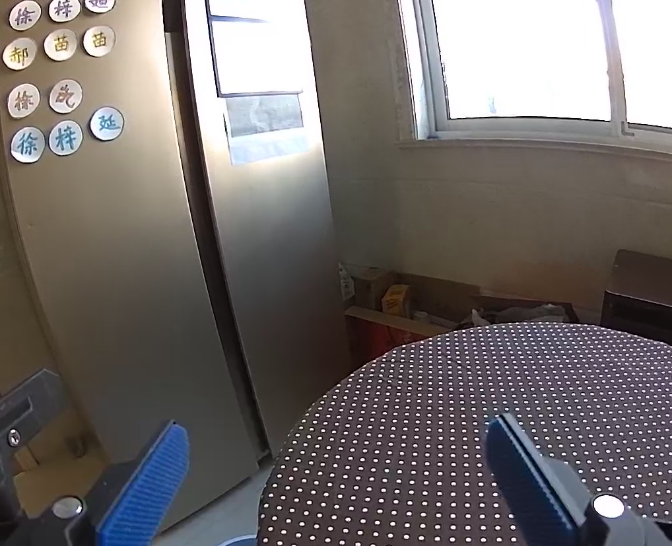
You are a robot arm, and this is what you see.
point [101, 346] distance from lens (metres):
0.814
point [436, 274] depth (from camera) (metres):
1.603
depth of point [332, 535] (metres):
0.268
